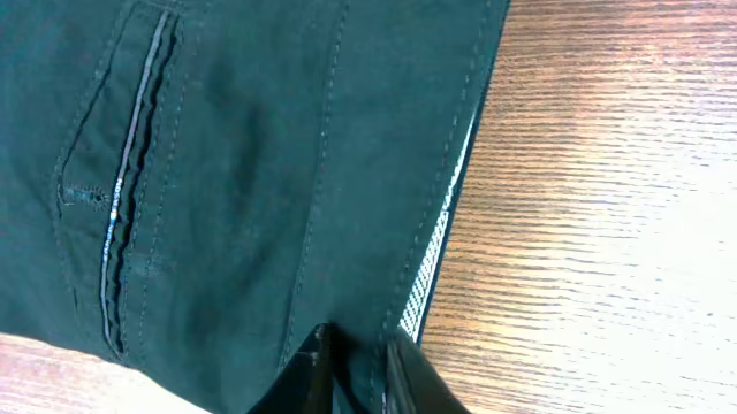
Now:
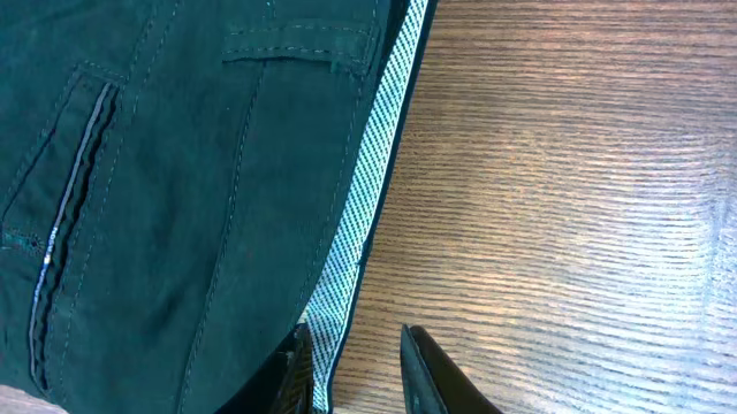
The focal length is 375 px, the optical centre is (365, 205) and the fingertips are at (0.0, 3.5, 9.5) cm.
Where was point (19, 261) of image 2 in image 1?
[83, 217]
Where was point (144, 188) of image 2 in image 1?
[218, 126]
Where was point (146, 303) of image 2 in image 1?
[233, 252]
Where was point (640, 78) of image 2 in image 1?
out of view
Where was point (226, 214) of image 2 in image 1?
[318, 151]
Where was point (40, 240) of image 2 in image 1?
[105, 194]
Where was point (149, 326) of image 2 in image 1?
[238, 275]
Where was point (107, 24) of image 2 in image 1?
out of view
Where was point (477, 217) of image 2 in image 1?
[585, 153]
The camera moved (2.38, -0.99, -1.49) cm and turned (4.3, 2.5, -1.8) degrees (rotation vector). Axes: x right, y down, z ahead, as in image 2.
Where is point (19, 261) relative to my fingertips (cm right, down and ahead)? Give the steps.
Same point in image 1: (83, 217)
Lens distortion: small
With the camera's turn undone = (83, 217) rotated by (-4.3, -2.5, 1.8) degrees = (54, 237)
Shift in x = 54 − 19 = 35 px
Pixels from centre = 54 − 365 = -311 px
Depth = (focal length × move right − pixels from centre × move ahead) ÷ shift = (375 × 2.38 − (-311) × (-1.49)) ÷ 35 = (892.5 − 463.39) ÷ 35 = 429.11 ÷ 35 = 12.3 cm
Right of the camera ≈ -11.5 cm
Down from the camera ≈ 1.9 cm
From the fingertips = (right, down, depth) − fingertips = (-11.5, 1.9, 12.3) − (0.0, 3.5, 9.5) = (-11.5, -1.6, 2.8) cm
Would closing now pinch that exact spot? no
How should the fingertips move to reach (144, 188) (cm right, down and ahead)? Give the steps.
Same point in image 1: (218, 126)
Lens distortion: small
With the camera's turn undone = (218, 126) rotated by (-4.3, -2.5, 1.8) degrees = (203, 149)
Shift in x = 203 − 144 = 59 px
Pixels from centre = 203 − 365 = -162 px
Depth = (focal length × move right − pixels from centre × move ahead) ÷ shift = (375 × 2.38 − (-162) × (-1.49)) ÷ 59 = (892.5 − 241.38) ÷ 59 = 651.12 ÷ 59 = 11.0 cm
Right of the camera = (x − centre x) × depth ÷ focal length = (144 − 365) × 11.0 ÷ 375 = -6.5 cm
Down from the camera = (y − centre y) × depth ÷ focal length = (188 − 205) × 11.0 ÷ 375 = -0.5 cm
From the fingertips = (right, down, depth) − fingertips = (-6.5, -0.5, 11.0) − (0.0, 3.5, 9.5) = (-6.5, -4.0, 1.5) cm
Would closing now pinch that exact spot? no
